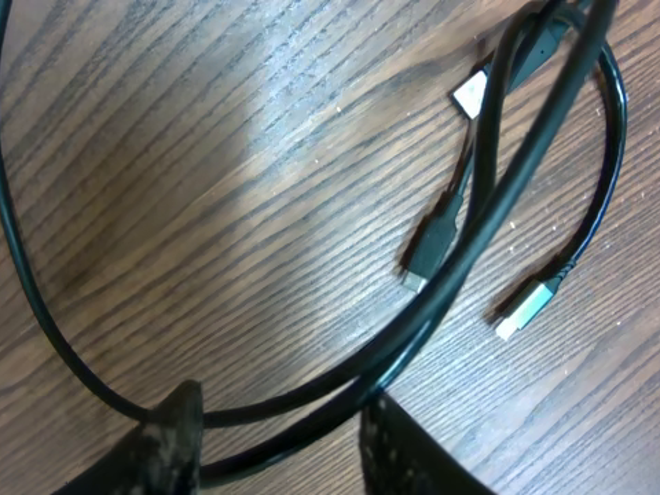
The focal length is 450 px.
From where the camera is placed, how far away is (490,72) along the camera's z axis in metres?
0.155

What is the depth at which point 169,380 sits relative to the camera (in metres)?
0.174

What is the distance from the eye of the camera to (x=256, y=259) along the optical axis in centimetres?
16.7

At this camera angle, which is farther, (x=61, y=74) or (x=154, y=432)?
(x=61, y=74)

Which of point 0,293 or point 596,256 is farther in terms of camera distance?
point 596,256

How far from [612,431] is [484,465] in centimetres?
7.0

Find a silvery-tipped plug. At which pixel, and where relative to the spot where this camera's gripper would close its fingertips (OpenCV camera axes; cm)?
(524, 305), offset (9.3, -0.9, 10.6)

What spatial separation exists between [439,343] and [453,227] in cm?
5.3

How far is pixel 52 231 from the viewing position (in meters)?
0.146

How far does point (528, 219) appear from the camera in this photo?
0.191 metres

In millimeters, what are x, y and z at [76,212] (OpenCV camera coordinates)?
(-88, -12, 147)

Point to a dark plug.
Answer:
(432, 255)

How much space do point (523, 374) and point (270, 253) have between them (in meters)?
0.134

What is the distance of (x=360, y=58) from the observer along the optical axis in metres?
0.155

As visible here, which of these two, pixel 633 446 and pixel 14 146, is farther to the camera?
pixel 633 446

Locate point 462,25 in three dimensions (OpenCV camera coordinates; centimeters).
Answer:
(4.6, -7.8, 16.0)

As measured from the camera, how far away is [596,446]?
0.242 metres

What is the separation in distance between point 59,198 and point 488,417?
0.681 feet

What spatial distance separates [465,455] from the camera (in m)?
0.223
